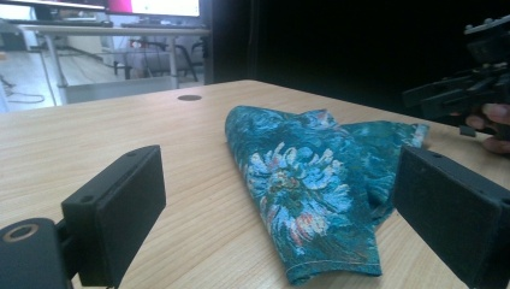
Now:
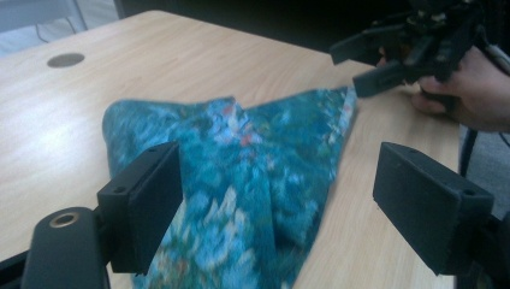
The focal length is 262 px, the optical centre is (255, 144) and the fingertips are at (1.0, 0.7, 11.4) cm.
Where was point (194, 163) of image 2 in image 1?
[299, 135]
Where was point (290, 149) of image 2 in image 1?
[371, 146]
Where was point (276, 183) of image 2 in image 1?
[362, 158]
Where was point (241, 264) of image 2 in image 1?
[338, 190]
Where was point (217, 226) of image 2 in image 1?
[318, 168]
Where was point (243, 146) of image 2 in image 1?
[336, 130]
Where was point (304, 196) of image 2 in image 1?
[386, 168]
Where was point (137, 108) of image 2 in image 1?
[254, 109]
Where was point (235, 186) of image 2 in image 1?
[331, 148]
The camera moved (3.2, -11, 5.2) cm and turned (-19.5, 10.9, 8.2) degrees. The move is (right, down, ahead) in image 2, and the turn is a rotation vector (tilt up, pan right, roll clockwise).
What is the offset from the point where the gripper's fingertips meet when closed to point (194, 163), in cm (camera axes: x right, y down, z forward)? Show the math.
In image 1: (299, 135)
Lens distortion: small
Without the rotation = (299, 135) rotated by (19.5, -10.9, -8.2) degrees = (241, 39)
Shift in y = 39 − 163 = -124 px
Pixels from centre = 39 − 144 = -105 px
Depth = (focal length × move down − pixels from centre × move ahead) / shift = (262 × (-11) − (-105) × 5.2) / (-124) = (-2882 − (-546)) / (-124) = -2336 / (-124) = 18.8 cm
Right of the camera = (x − centre x) × depth / focal length = (194 − 255) × 18.8 / 262 = -4.4 cm
Down from the camera = (y − centre y) × depth / focal length = (163 − 144) × 18.8 / 262 = 1.4 cm
From the fingertips = (right, down, depth) − fingertips = (-4.4, 1.4, 18.8) − (1.0, 0.7, 11.4) = (-5.4, 0.7, 7.4) cm
Between the fingers? no
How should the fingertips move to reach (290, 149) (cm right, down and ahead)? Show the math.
In image 1: (371, 146)
Lens distortion: small
Without the rotation = (371, 146) rotated by (19.5, -10.9, -8.2) degrees = (313, 43)
Shift in y = 43 − 149 = -106 px
Pixels from centre = 43 − 144 = -101 px
Depth = (focal length × move down − pixels from centre × move ahead) / shift = (262 × (-11) − (-101) × 5.2) / (-106) = (-2882 − (-525.2)) / (-106) = -2356.8 / (-106) = 22.2 cm
Right of the camera = (x − centre x) × depth / focal length = (290 − 255) × 22.2 / 262 = 3.0 cm
Down from the camera = (y − centre y) × depth / focal length = (149 − 144) × 22.2 / 262 = 0.4 cm
From the fingertips = (right, down, depth) − fingertips = (3.0, 0.4, 22.2) − (1.0, 0.7, 11.4) = (2.0, -0.3, 10.8) cm
Between the fingers? no
